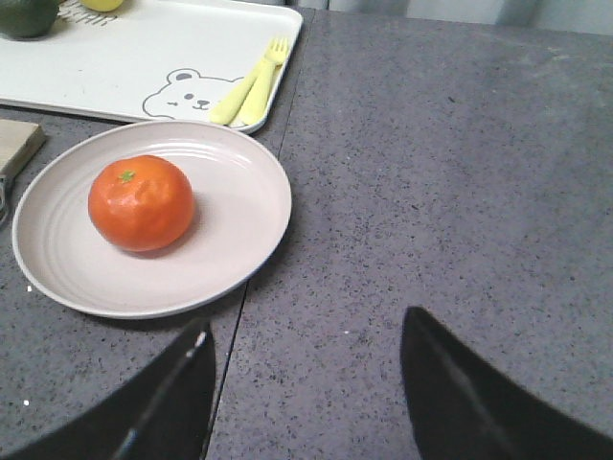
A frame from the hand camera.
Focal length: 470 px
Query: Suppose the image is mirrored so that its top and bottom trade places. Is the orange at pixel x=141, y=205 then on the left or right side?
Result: left
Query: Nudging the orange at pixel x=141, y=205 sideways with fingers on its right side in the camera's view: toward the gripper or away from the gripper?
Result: away from the gripper
